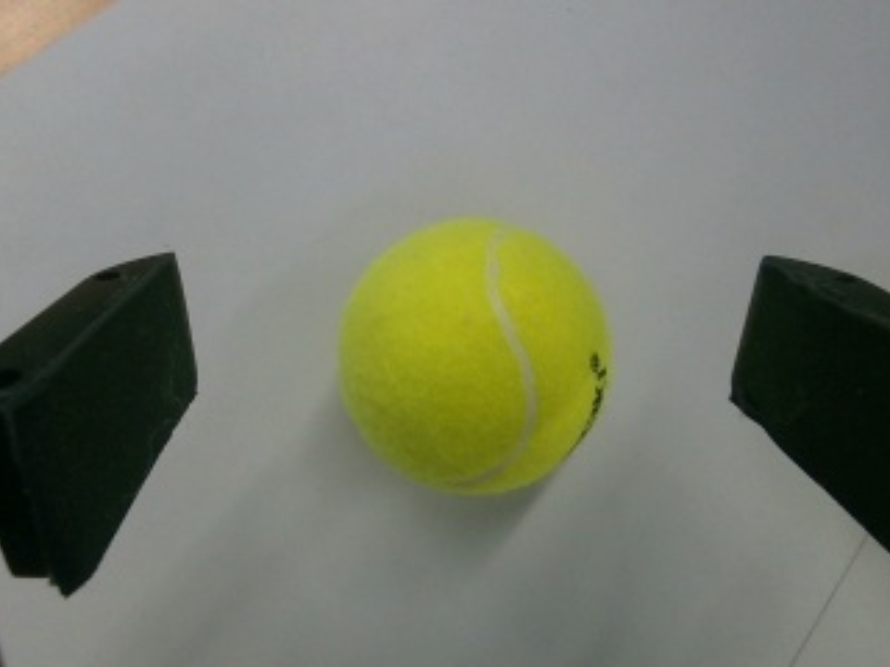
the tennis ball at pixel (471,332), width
2.3 in

